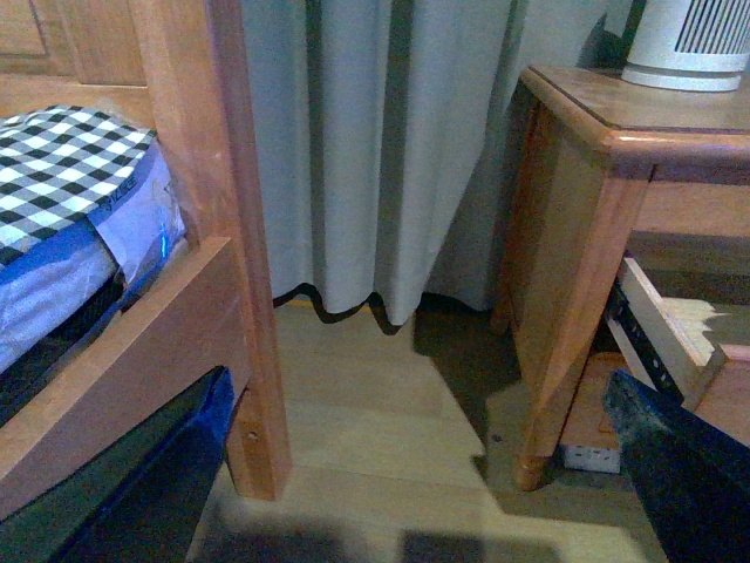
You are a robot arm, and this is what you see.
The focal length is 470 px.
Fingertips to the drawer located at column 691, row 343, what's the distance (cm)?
32.3 centimeters
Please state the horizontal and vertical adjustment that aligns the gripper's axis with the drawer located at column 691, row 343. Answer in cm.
22.2 centimeters right, then 13.3 centimeters down
